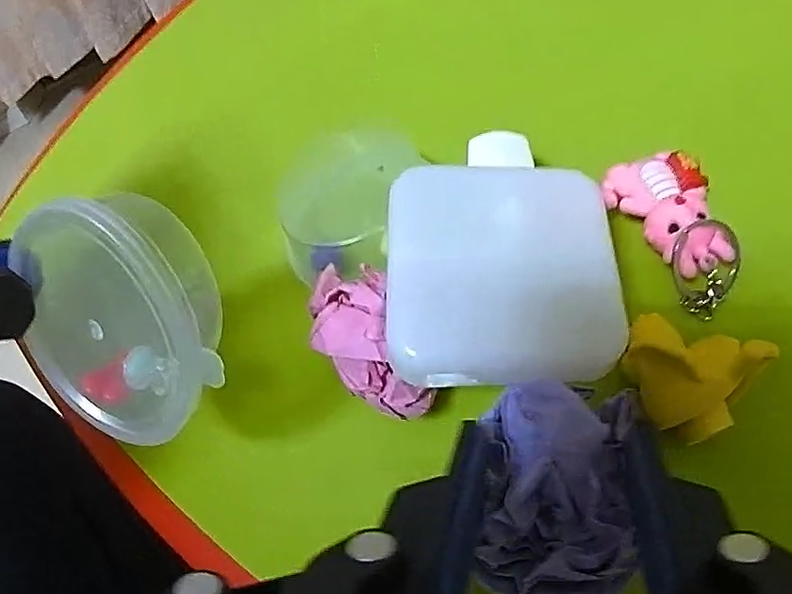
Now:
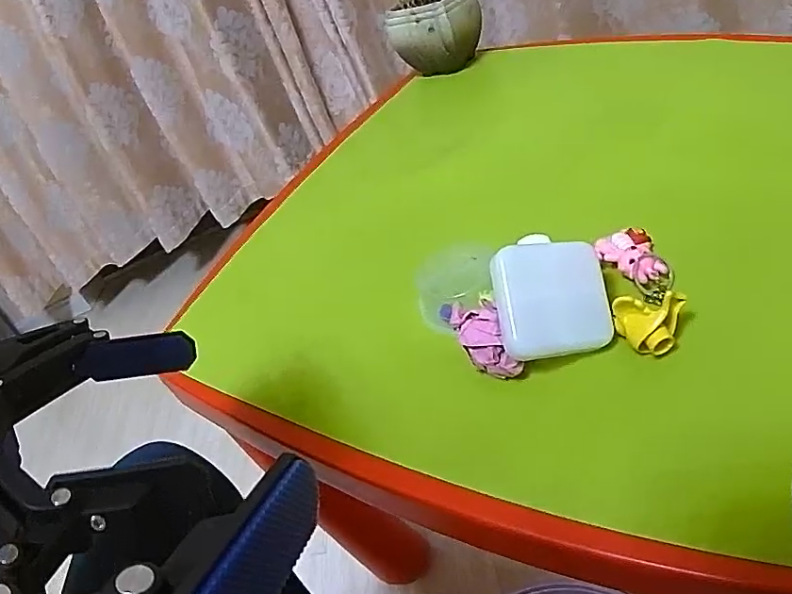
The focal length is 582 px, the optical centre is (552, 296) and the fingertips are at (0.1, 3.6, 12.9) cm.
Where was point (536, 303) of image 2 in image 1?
[462, 291]
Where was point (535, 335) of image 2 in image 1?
[453, 350]
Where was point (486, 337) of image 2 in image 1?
[359, 342]
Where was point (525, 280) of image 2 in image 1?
[446, 243]
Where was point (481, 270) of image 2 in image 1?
[384, 198]
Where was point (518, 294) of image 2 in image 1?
[421, 272]
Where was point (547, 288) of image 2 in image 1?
[488, 264]
